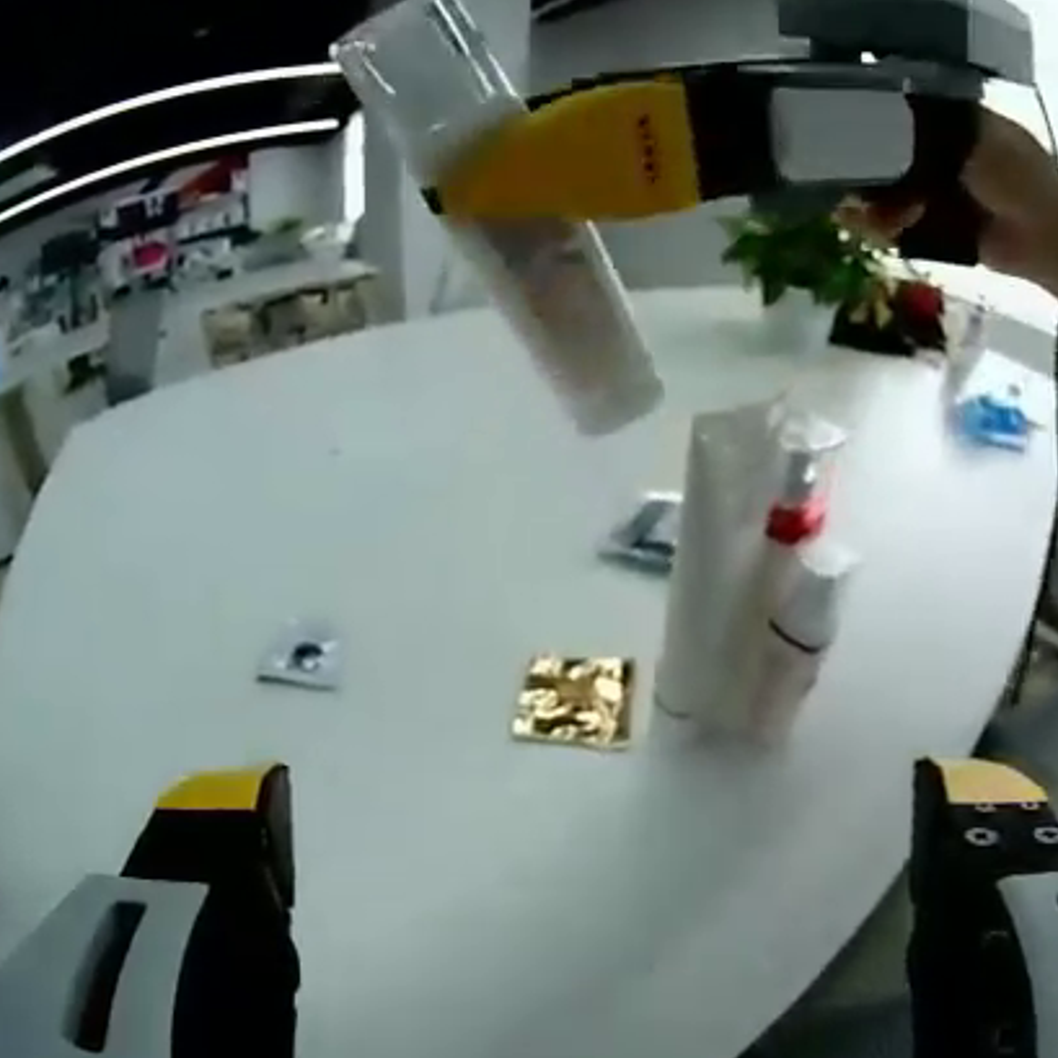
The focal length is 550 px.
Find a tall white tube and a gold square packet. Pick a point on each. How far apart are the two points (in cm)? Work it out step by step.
Tall white tube: at (717, 557), depth ≈ 20.0 cm
Gold square packet: at (575, 699), depth ≈ 30.1 cm
Difference across the image ≈ 10.1 cm
Depth difference = 30.1 − 20.0 = 10.1 cm
Distance = √(difference across the image² + depth difference²) = √(10.1² + 10.1²) = 14.3 cm
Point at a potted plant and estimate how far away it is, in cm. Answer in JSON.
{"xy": [829, 259], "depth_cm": 83.1}
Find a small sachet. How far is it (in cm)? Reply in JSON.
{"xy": [301, 658], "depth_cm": 31.2}
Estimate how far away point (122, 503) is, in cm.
45.6
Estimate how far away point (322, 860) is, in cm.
20.7
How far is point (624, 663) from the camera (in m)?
0.324
